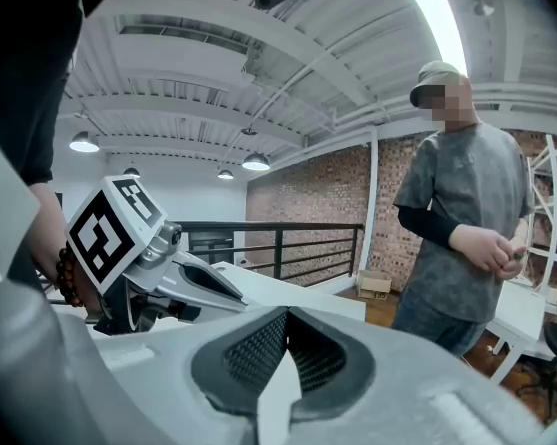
Q: Give the depth of the spot at pixel (369, 140) relative to the camera. A rough figure will do. Reply in plain English.
A: From the viewpoint of this photo, the spot at pixel (369, 140) is 2.0 meters away.
Q: For this image, determine the depth of the spot at pixel (374, 120). A rough figure will do. Reply in plain English.
A: In camera coordinates, the spot at pixel (374, 120) has a depth of 1.9 meters.
Q: So how far away from us is the spot at pixel (221, 113) in this picture? A rough figure will do. Reply in plain English.
A: Seen from the camera, the spot at pixel (221, 113) lies at a depth of 2.3 meters.
Q: What distance separates the spot at pixel (323, 256) from the camera? A rough figure will do. Reply in plain English.
A: The range from the camera to the spot at pixel (323, 256) is 1.8 meters.
Q: Answer this for the image: the spot at pixel (299, 94) closer to the camera than the spot at pixel (207, 196)? (Y/N)
A: Y.
